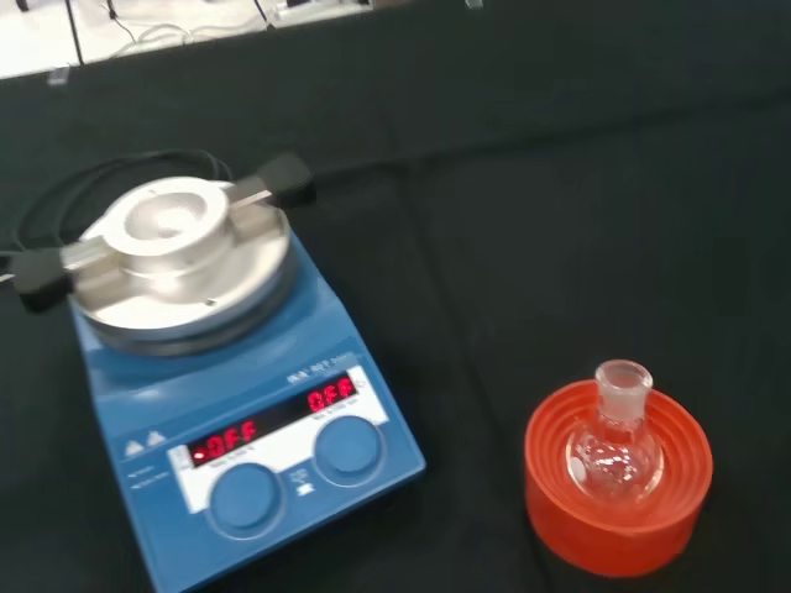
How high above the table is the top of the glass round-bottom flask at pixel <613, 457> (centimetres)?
Approximately 10 cm.
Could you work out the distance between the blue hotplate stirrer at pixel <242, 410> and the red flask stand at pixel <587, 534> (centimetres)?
Approximately 20 cm.
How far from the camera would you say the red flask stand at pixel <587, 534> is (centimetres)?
Approximately 38 cm.
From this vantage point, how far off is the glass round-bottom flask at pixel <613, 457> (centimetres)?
Approximately 39 cm.
